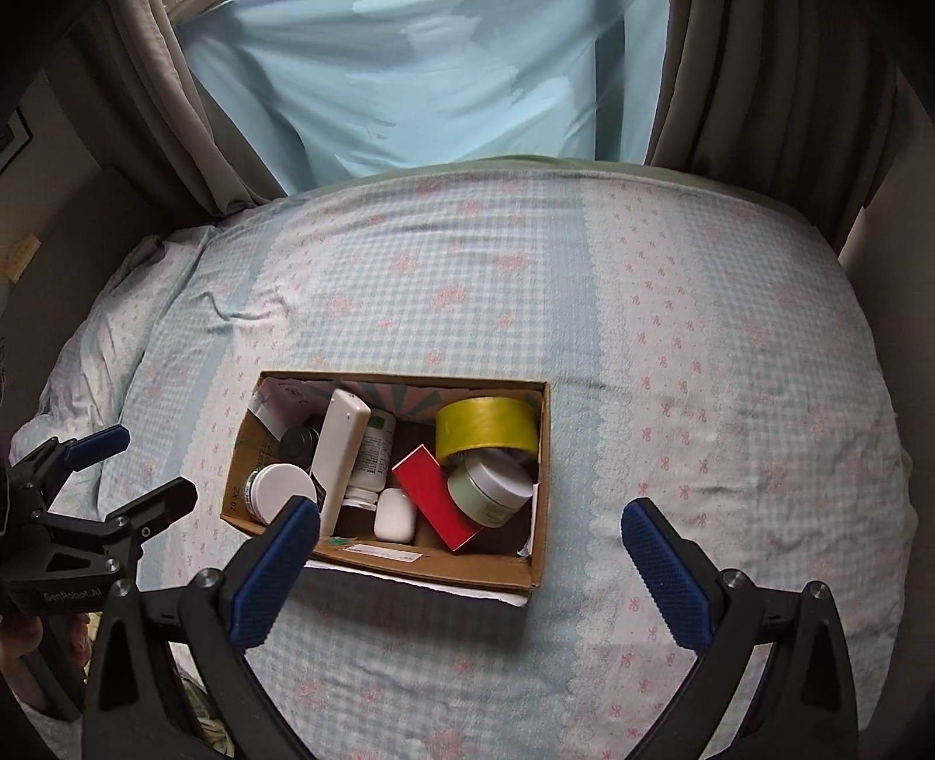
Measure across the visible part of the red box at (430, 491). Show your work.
Real size ≈ 10.2 cm
Edges: (405, 457), (468, 541)
Apparent size = √((468 − 405)² + (541 − 457)²) = 105 px
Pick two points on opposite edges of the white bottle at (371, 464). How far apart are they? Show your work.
Real size ≈ 10.7 cm
Edges: (359, 508), (387, 412)
Apparent size = √((387 − 359)² + (508 − 412)²) = 100 px
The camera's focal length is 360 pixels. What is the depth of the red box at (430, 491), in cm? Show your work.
Depth = focal length × real size ÷ apparent size = 360 × 10.2 ÷ 105 = 35.0 cm
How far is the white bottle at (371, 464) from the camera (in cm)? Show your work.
Depth = focal length × real size ÷ apparent size = 360 × 10.7 ÷ 100 = 38.5 cm
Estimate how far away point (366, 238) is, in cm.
56.0
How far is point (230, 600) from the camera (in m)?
0.062
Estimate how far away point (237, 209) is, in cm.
74.8
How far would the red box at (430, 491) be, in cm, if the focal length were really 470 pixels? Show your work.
Depth = focal length × real size ÷ apparent size = 470 × 10.2 ÷ 105 = 45.7 cm
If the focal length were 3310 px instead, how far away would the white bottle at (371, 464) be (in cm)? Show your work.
Depth = focal length × real size ÷ apparent size = 3310 × 10.7 ÷ 100 = 354.2 cm
